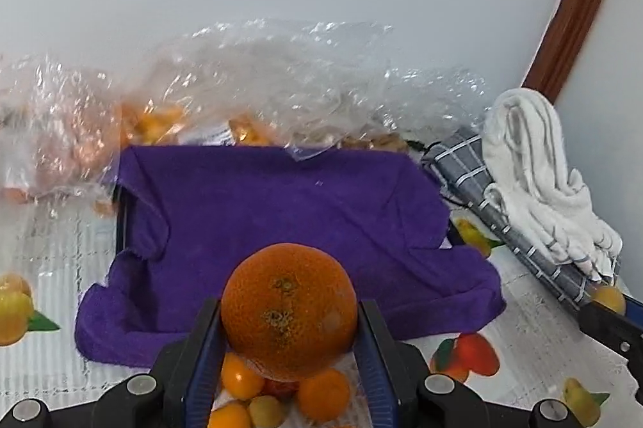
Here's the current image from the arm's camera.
<question>Ignoring left and right, is the orange at (289, 298) up or down from the purple towel at (204, 208) in the picture?
[A] down
[B] up</question>
<answer>[A]</answer>
<question>In the robot's view, is the orange at (289, 298) wider than 3 in?
[A] No
[B] Yes</question>
<answer>[A]</answer>
<question>to bring the purple towel at (204, 208) to the orange at (289, 298), closer to camera or farther from camera?
[A] farther
[B] closer</question>
<answer>[B]</answer>
<question>Which way, right or left, should the purple towel at (204, 208) be shifted to be centred horizontally in the image?
[A] left
[B] right</question>
<answer>[B]</answer>
